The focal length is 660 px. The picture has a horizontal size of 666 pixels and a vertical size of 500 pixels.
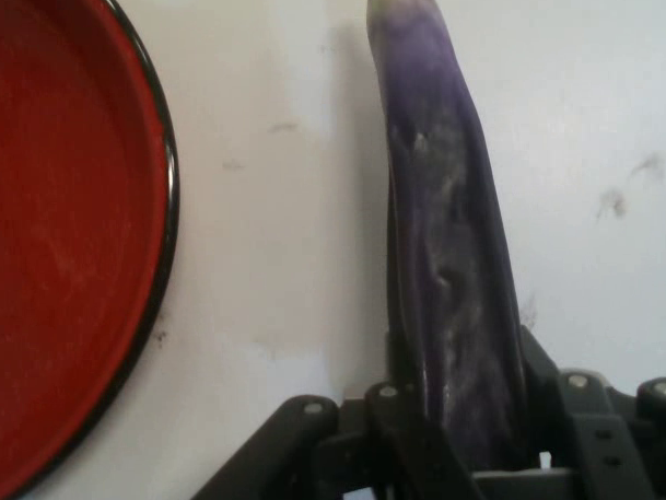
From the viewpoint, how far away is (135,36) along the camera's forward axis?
0.756 feet

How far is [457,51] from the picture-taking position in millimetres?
263

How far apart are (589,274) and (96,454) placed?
0.641 ft

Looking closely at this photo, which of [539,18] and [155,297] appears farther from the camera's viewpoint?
[539,18]

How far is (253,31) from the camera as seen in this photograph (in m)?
0.266

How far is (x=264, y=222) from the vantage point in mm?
255

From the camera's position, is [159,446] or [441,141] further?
[159,446]

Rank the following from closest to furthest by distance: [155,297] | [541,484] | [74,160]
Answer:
[541,484] → [155,297] → [74,160]

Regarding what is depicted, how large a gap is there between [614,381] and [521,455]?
0.115 m

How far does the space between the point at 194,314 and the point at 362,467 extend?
0.134 m

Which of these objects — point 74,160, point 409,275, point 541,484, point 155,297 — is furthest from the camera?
point 74,160

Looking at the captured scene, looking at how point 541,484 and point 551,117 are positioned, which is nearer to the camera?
point 541,484

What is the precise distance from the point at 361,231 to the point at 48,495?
0.151 meters

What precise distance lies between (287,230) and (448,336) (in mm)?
110

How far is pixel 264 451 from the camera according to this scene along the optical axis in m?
0.118

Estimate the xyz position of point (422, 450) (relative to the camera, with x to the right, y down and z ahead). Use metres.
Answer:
(0.015, 0.033, 0.109)

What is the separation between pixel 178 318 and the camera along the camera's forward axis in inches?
9.91

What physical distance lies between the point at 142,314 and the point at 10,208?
0.079m

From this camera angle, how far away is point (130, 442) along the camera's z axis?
247 mm

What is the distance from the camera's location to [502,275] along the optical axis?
0.166m

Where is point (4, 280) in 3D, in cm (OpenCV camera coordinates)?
(-12.3, 1.2, 25.1)

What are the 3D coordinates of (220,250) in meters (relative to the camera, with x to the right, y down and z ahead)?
(-0.043, 0.000, 0.255)

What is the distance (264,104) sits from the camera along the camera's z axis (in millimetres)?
262
